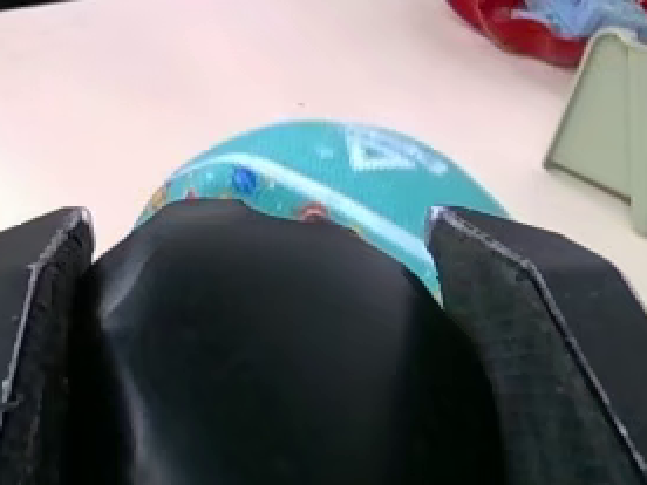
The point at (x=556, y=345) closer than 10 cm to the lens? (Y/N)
Y
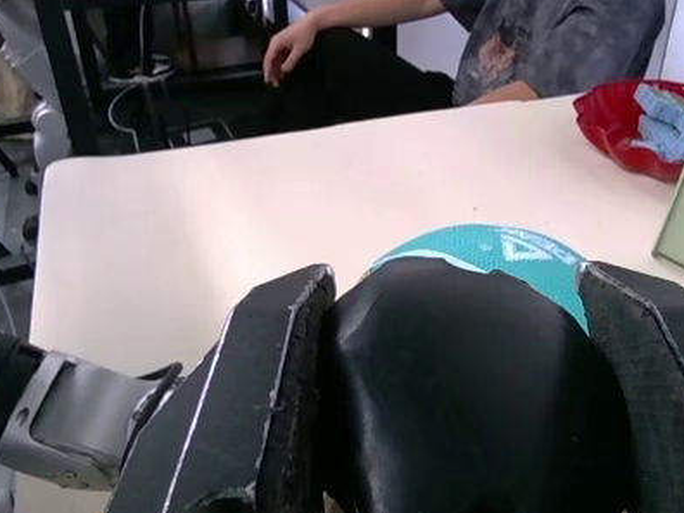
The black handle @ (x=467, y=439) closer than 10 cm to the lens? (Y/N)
Y
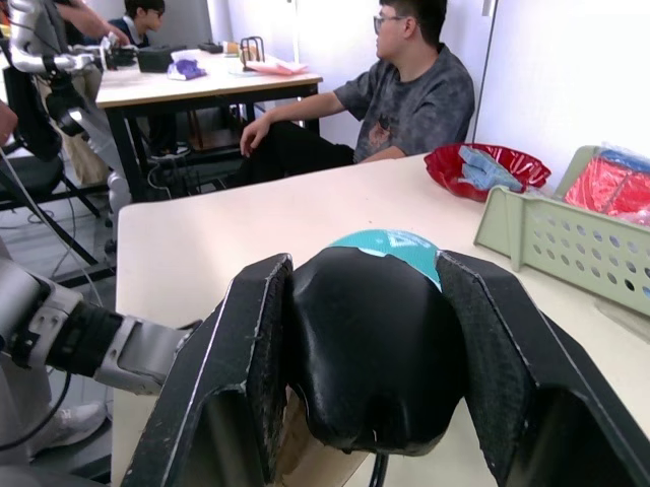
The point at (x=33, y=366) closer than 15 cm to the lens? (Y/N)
N
